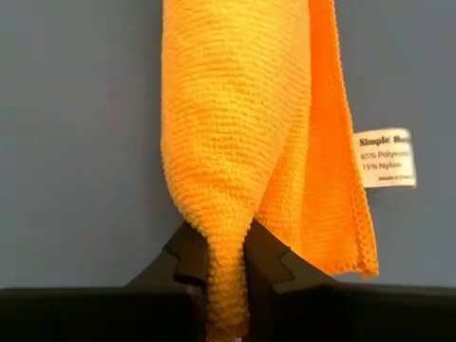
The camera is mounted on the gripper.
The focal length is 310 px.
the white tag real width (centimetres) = 2
